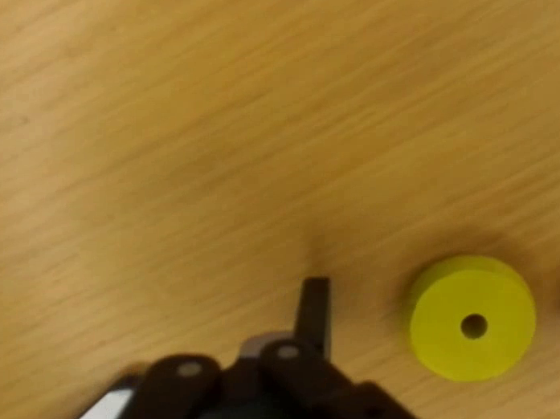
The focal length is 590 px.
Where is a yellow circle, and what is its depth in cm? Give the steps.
Pixel: (446, 347)
Edge pixels: (406, 325), (536, 311)
Span in pixels = √((536 - 406)² + (325 - 311)²) = 131 px
Physical span ≈ 3.5 cm
Distance = focal length × physical span / span in pixels = 590 × 3.5 / 131 = 15.8 cm
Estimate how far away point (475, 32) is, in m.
0.14
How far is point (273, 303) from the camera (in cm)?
16.6
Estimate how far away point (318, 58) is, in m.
0.14
